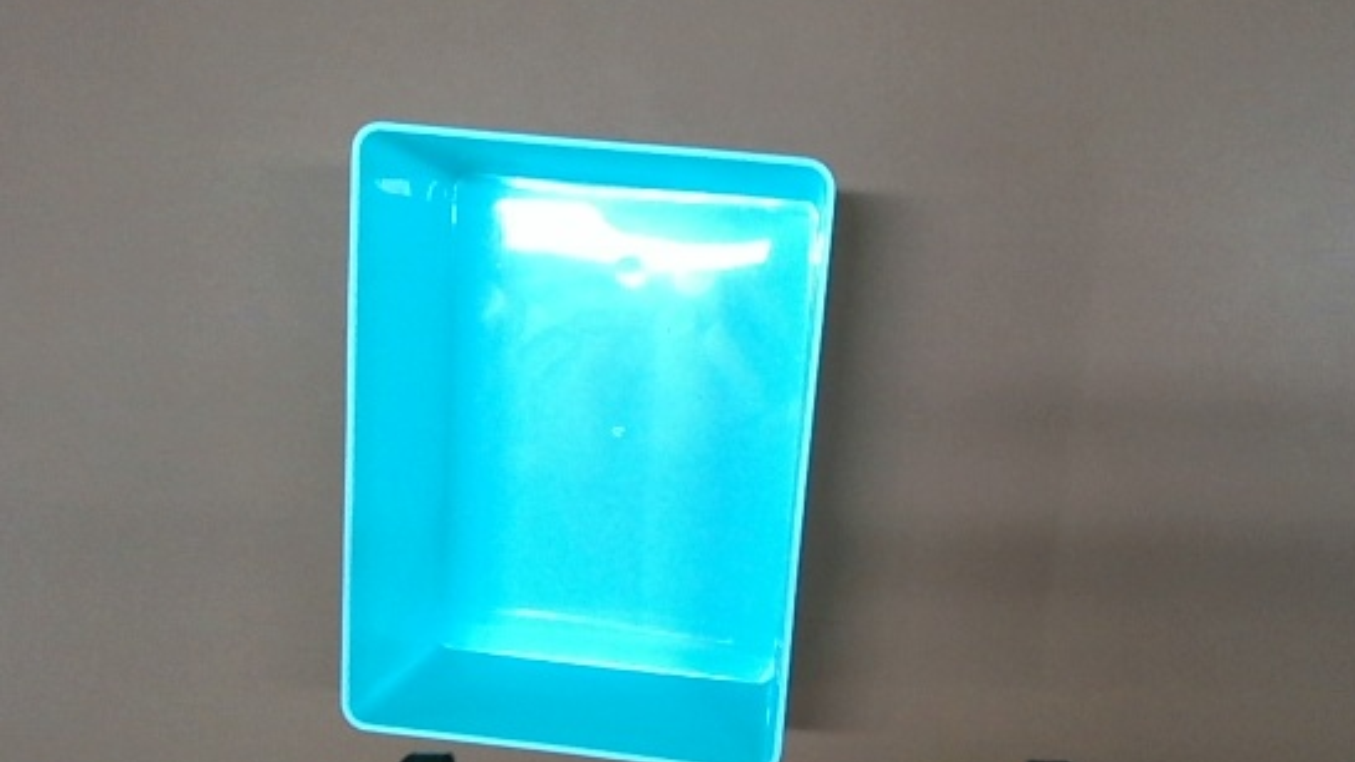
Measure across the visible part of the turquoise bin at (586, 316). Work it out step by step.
Actual span ≈ 25.5 cm
Edges: (347, 427), (804, 469)
Span in pixels = √((804 − 347)² + (469 − 427)²) = 459 px
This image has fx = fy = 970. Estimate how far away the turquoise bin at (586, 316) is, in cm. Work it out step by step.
Distance from the camera = focal length × actual span ÷ span in pixels = 970 × 25.5 ÷ 459 = 53.9 cm
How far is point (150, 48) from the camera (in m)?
0.571
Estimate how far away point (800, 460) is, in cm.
49.5
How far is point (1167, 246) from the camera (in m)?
0.559
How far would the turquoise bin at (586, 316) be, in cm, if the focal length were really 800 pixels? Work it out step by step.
Distance from the camera = focal length × actual span ÷ span in pixels = 800 × 25.5 ÷ 459 = 44.4 cm
